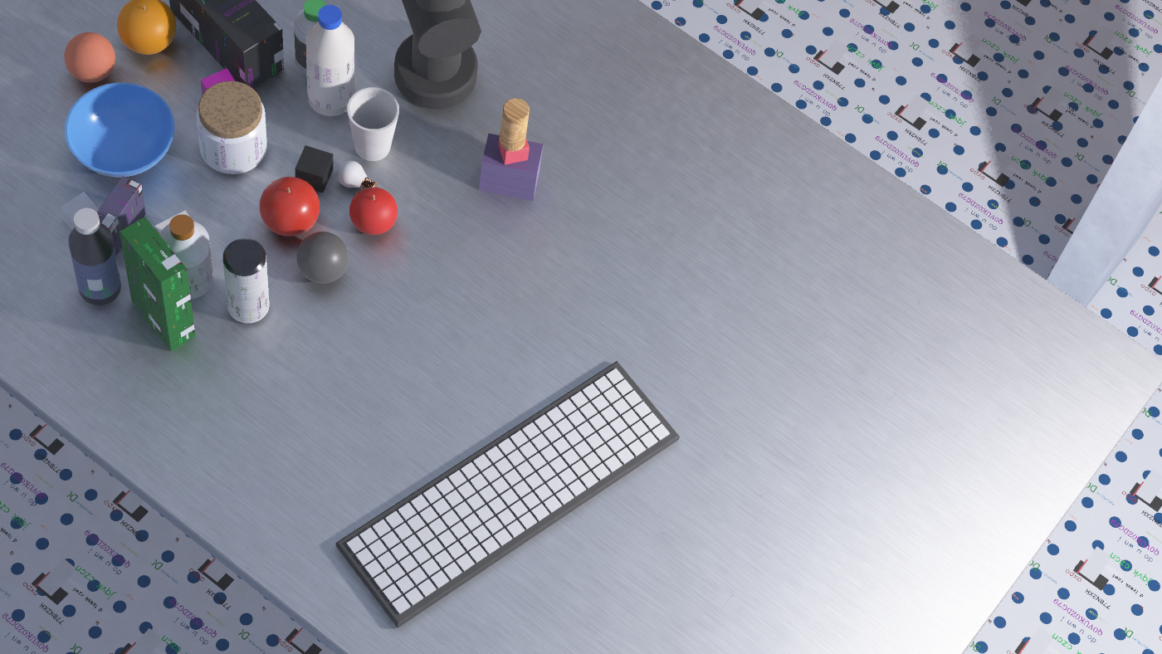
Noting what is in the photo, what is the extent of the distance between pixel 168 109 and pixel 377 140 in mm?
278

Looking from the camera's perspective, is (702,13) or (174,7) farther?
(702,13)

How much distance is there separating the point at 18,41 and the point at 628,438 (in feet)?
3.264

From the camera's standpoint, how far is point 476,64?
3.064 m

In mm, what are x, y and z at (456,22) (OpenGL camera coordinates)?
(-160, 390, -2908)

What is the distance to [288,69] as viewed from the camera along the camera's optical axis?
10.082 feet

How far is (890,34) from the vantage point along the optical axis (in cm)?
435.0

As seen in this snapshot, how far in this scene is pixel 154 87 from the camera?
3040mm

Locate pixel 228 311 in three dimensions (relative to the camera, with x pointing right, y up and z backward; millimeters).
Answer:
(-449, 20, -2889)

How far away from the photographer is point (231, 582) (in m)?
3.716

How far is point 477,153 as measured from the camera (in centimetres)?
303.9

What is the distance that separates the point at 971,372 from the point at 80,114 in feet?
3.983

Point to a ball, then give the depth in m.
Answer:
(90,57), 2.981 m

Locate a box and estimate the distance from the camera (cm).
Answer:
(122, 208), 286.6 cm

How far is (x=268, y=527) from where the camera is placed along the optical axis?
2.763 meters

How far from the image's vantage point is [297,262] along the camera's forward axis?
9.503 feet

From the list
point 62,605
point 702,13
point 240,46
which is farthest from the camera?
point 702,13

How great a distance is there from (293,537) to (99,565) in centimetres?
105.3
